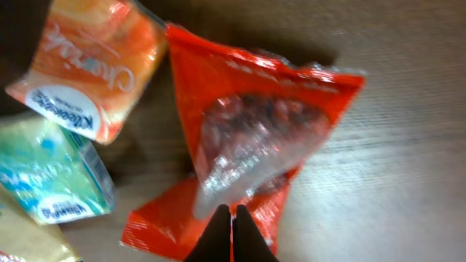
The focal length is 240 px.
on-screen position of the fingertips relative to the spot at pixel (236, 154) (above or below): Below.
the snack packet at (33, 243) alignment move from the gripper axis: Left 133 millimeters, then down 63 millimeters.
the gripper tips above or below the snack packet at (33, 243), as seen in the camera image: Above.
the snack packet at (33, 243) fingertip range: 152 millimeters.
